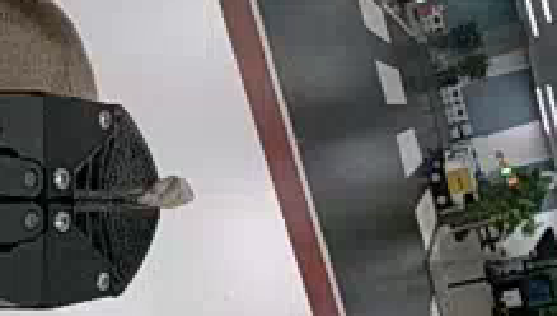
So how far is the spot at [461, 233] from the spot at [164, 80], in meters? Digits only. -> 9.284
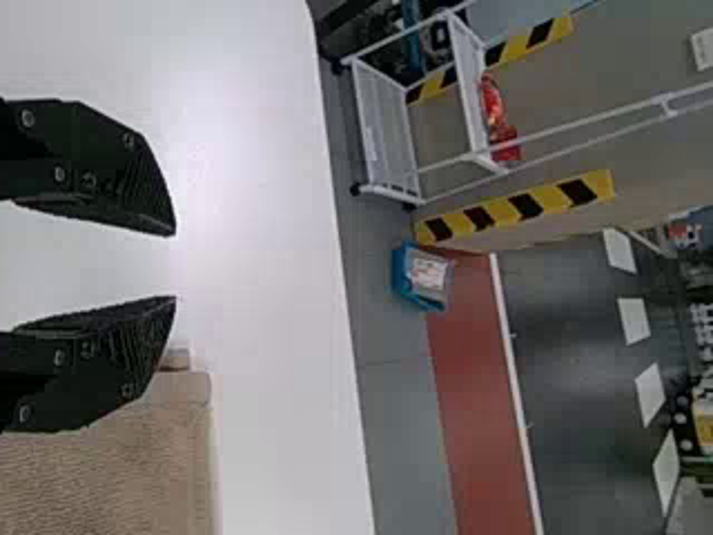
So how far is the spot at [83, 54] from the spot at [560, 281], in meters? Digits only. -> 4.163
